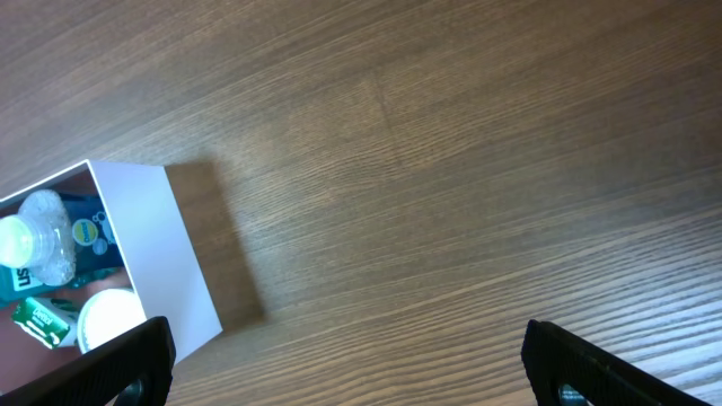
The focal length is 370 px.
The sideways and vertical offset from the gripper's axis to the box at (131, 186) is 21.1 cm to the left and 5.6 cm down.
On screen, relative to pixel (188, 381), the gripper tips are higher.
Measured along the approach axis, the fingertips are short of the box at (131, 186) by 23.9 cm.
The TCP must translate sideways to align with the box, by 21.1 cm to the left.
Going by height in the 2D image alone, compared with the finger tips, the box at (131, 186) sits higher.
